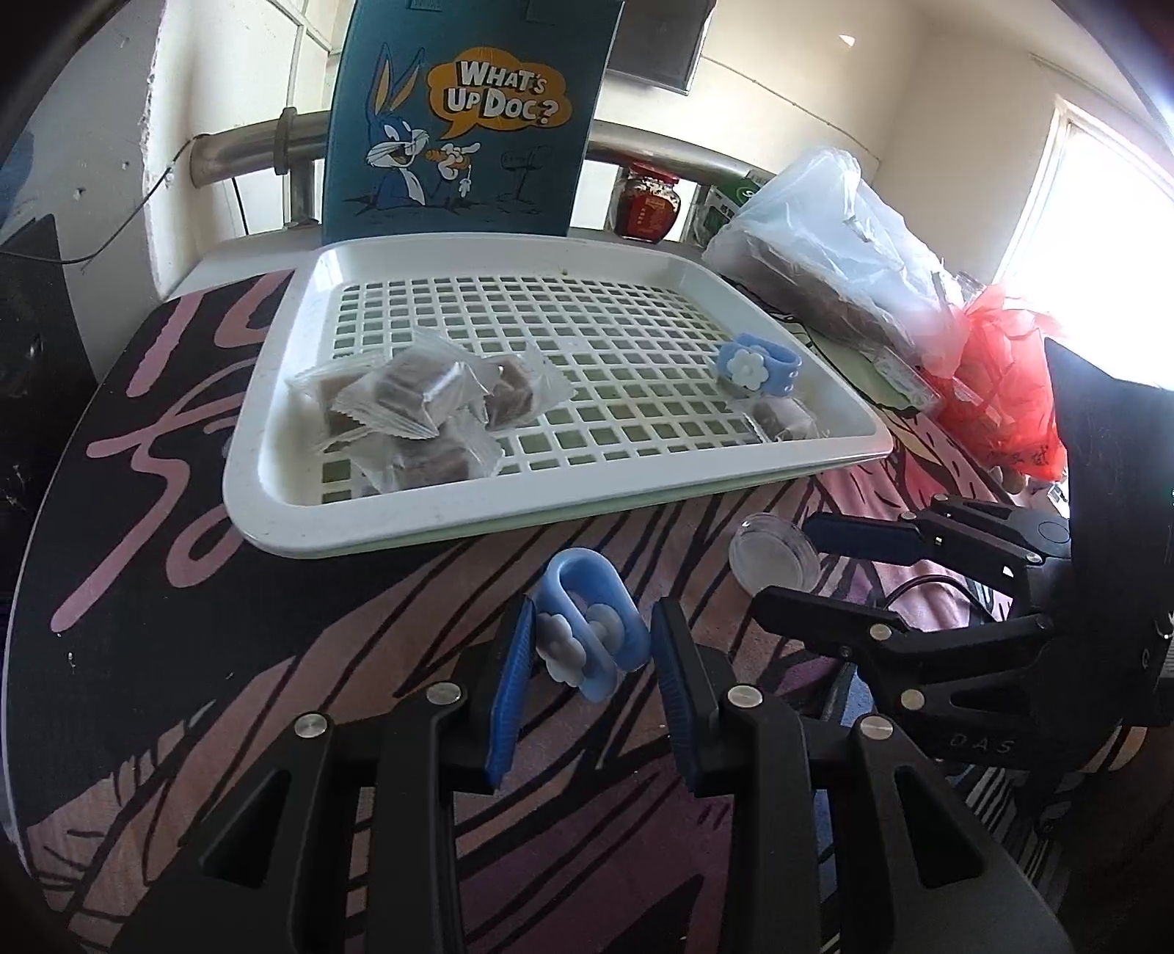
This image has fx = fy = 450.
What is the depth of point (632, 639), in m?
0.122
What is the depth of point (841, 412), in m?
0.246
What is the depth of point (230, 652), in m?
0.102
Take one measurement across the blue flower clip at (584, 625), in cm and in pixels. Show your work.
Real size: about 4.0 cm
Edges: (549, 562), (618, 686)
Size in pixels = sqrt((618 - 549)^2 + (686 - 562)^2) = 142 px
